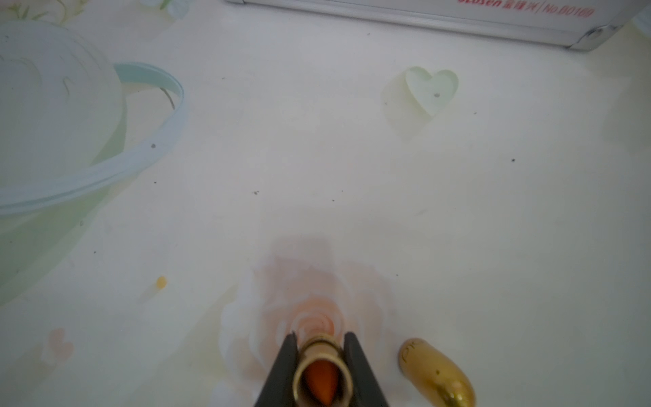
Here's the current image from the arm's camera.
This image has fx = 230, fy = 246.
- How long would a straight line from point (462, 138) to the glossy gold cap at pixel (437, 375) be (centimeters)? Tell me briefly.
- Best guess: 12.1cm.
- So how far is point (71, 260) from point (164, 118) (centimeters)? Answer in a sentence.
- It's about 9.4cm.
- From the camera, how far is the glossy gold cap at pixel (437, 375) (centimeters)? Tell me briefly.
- 8.8cm.
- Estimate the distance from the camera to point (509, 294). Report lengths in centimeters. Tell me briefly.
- 12.1cm, roughly.
